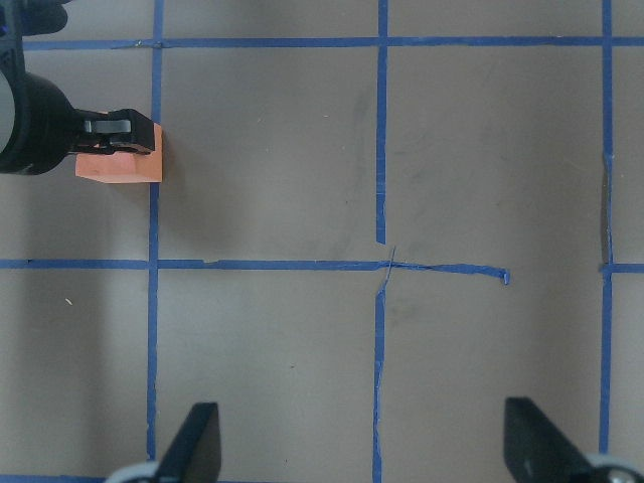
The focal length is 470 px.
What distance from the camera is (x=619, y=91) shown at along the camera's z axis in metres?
0.480

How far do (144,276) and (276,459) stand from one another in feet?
0.781

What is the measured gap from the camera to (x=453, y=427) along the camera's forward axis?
0.484 m

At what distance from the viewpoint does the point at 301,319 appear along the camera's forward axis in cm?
49.0

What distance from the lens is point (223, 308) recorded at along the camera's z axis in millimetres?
493

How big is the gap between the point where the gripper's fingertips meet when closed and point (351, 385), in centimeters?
34.1

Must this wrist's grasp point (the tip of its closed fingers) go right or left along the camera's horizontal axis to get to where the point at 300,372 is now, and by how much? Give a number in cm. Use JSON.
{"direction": "left", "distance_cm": 3.6}

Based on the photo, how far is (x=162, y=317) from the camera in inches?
19.47

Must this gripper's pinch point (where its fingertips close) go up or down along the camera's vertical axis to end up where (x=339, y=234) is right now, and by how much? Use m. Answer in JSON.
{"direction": "up", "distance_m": 0.067}

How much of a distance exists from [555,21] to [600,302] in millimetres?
295

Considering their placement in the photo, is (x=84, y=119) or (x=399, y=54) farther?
(x=399, y=54)

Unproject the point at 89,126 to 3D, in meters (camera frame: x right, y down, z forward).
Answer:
(-0.178, -0.089, 0.354)

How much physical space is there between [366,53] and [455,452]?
0.426 metres

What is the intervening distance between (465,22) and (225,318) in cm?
39.8

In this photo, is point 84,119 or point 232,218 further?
point 232,218

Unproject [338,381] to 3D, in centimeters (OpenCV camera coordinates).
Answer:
(1.6, 14.5, 48.9)

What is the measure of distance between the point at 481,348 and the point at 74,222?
449mm

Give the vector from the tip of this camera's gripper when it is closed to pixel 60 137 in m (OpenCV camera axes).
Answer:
(-0.196, -0.132, 0.166)

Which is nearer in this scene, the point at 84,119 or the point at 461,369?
the point at 84,119

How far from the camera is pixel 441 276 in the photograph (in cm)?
48.6

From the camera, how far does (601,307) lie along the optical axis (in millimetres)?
480

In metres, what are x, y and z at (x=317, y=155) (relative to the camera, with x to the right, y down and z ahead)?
(-0.006, -0.093, 0.490)

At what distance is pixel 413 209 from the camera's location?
1.598 ft

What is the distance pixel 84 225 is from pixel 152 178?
3.82 inches

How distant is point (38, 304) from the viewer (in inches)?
19.64
